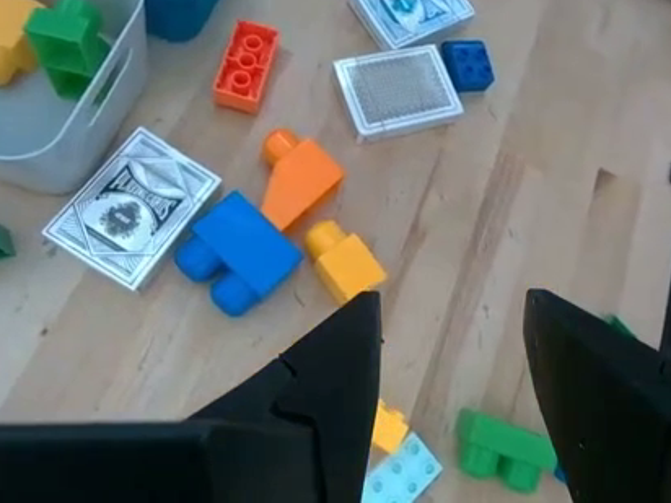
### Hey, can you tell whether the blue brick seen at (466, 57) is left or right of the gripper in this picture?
right

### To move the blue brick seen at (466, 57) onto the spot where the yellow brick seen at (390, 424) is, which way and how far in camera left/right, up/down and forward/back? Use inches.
2.4 to the left, 10.3 down, 4.5 back

